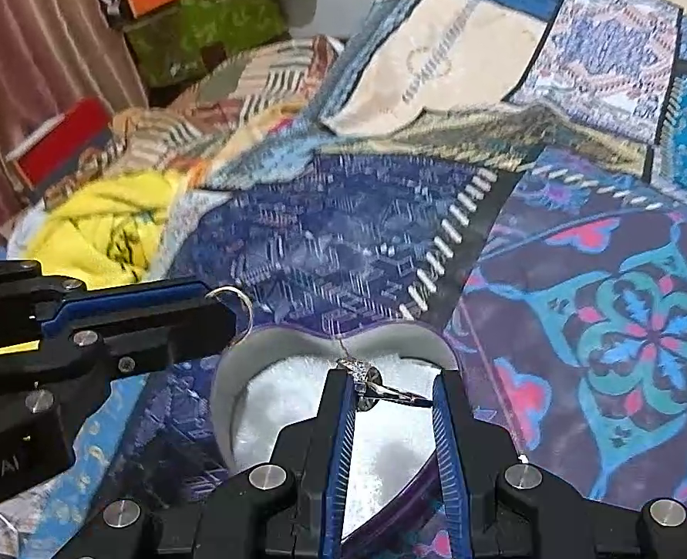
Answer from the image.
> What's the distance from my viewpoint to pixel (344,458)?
About 8.9 cm.
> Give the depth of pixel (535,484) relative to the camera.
About 7.2 cm.
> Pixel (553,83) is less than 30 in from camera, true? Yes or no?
Yes.
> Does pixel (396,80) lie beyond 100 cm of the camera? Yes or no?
No.
